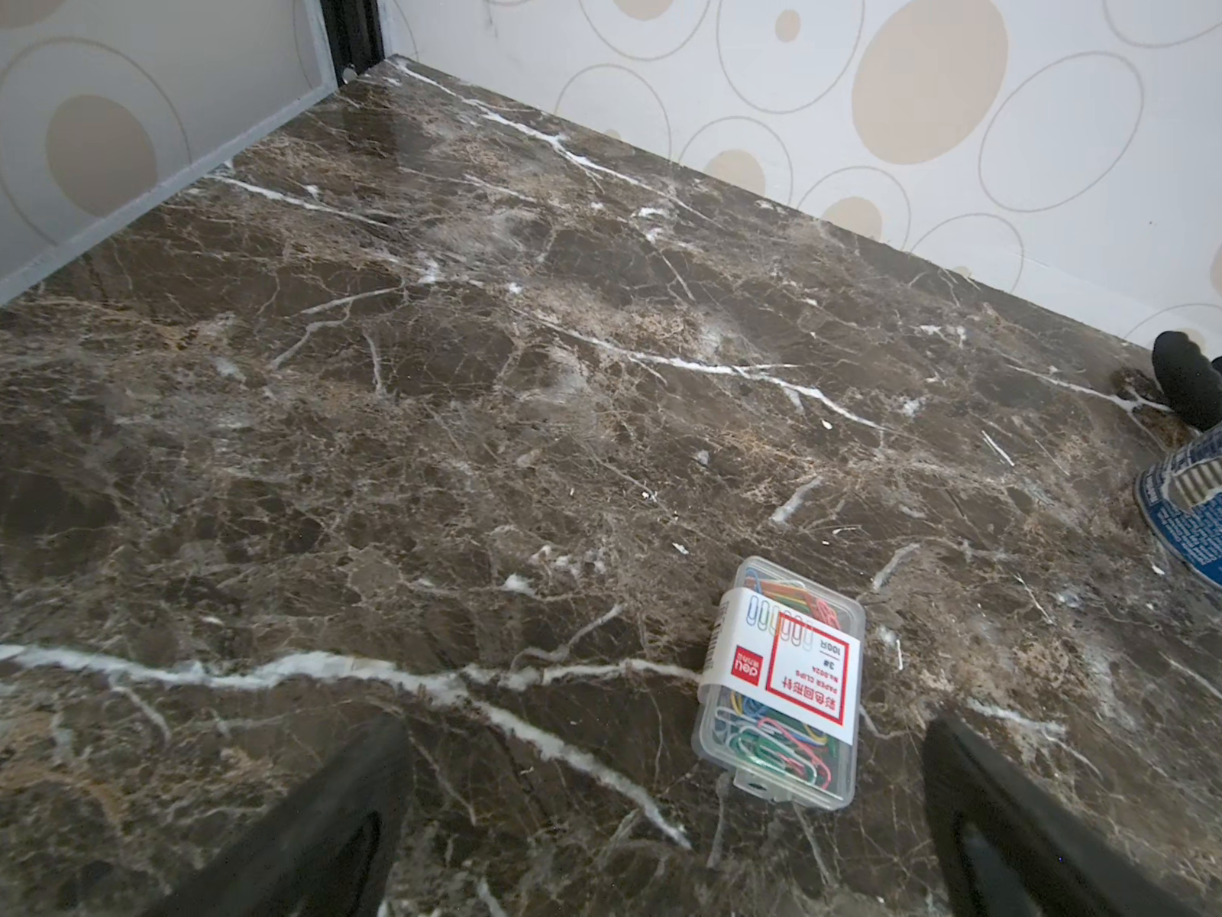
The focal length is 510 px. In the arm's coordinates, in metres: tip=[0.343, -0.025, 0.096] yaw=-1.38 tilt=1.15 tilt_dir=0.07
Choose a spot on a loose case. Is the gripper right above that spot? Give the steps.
Loose case: at (780, 682)
Going straight down, the gripper lands at: (588, 807)
Gap right in the picture ≈ 0.058 m
Gap up in the picture ≈ 0.033 m
Picture right, in the arm's axes = (cos(yaw), sin(yaw)) = (cos(-1.38), sin(-1.38)) = (0.190, -0.982)
Picture up, in the arm's axes = (-sin(yaw), cos(yaw)) = (0.982, 0.190)
Move = gap right · picture right + gap up · picture up = 0.058 · (0.190, -0.982) + 0.033 · (0.982, 0.190) = (0.043, -0.051) m
New position = tip + move = (0.343, -0.025) + (0.043, -0.051) = (0.386, -0.076) m
Length of the move = √(0.043² + (-0.051)²) = 0.067 m
Lined up (within 0.02 m)? 0.067 ≥ 0.02, so no
